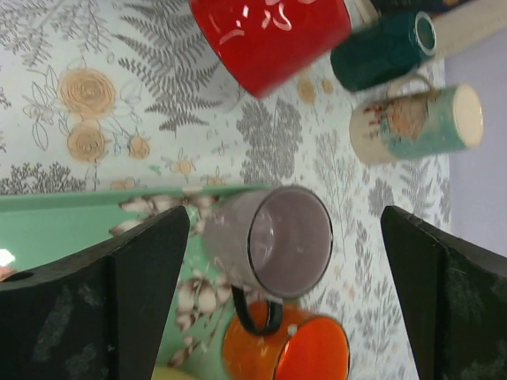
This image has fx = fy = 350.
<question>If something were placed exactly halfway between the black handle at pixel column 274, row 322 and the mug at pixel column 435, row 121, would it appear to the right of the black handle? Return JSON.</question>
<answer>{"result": "yes"}</answer>
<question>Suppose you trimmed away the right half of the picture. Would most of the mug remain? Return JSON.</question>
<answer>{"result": "no"}</answer>
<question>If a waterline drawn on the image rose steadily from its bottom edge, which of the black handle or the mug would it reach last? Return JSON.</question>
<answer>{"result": "the mug"}</answer>
